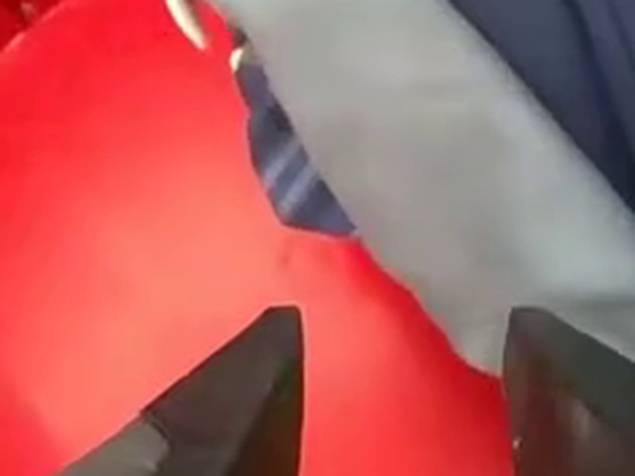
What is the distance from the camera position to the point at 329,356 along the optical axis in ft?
0.70

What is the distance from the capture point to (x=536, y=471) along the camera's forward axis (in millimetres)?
101

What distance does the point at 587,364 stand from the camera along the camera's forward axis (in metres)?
0.09

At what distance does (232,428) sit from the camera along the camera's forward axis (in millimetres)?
74

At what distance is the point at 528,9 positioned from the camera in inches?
5.12
